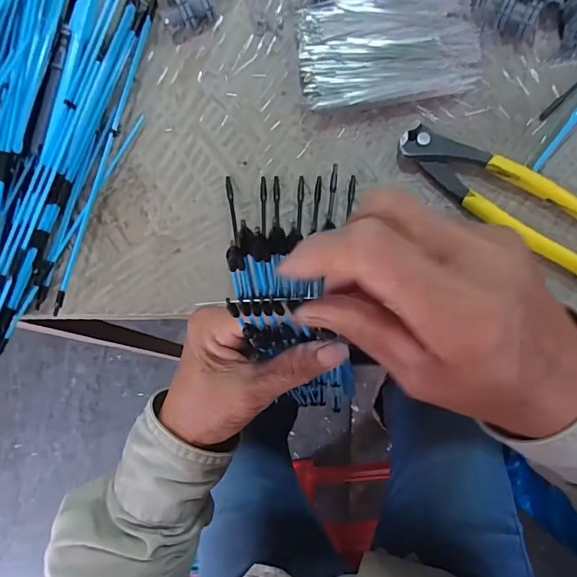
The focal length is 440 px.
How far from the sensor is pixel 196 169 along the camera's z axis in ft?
1.184

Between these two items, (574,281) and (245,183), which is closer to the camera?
(574,281)

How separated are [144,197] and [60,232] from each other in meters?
0.069

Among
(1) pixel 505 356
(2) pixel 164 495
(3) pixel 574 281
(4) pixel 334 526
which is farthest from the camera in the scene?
(4) pixel 334 526

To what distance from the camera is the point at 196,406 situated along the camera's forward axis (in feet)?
0.766

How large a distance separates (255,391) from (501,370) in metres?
0.125

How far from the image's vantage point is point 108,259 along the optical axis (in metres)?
0.350

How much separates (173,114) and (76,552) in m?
0.318

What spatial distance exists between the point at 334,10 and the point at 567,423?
332 mm

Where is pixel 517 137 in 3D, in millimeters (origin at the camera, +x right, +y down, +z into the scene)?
(169, -107, 328)

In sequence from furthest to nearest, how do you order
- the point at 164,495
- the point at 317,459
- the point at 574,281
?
the point at 317,459 → the point at 574,281 → the point at 164,495

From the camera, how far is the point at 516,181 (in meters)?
0.309

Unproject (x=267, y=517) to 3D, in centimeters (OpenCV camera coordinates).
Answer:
(-2.3, 25.7, 45.6)

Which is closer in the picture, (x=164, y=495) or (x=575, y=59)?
(x=164, y=495)

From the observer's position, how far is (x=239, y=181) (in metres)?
0.351

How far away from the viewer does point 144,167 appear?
367mm

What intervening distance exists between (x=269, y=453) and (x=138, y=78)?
39.9 cm

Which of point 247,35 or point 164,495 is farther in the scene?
point 247,35

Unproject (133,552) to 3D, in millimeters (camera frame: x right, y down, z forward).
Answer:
(-88, 151, 235)

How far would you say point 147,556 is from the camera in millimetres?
235

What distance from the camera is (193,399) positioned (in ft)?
0.768

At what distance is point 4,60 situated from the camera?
0.338 meters

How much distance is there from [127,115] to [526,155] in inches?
12.14
